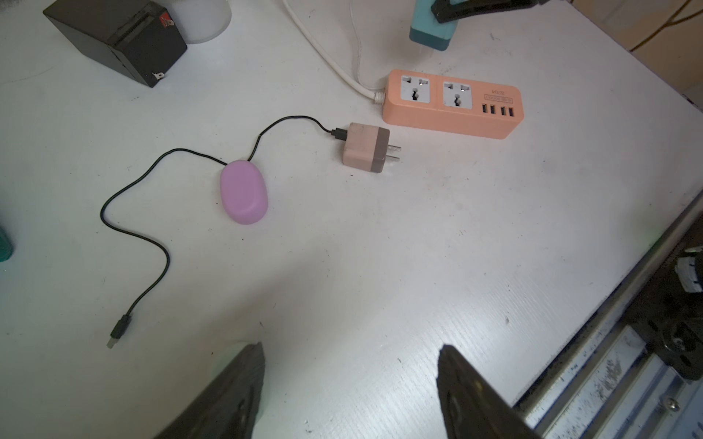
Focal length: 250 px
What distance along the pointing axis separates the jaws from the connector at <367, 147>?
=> 19.9 cm
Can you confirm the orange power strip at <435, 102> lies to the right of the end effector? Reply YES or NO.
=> YES
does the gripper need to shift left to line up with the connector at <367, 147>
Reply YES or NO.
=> NO
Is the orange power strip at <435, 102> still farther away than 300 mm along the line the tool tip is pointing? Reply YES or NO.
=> NO
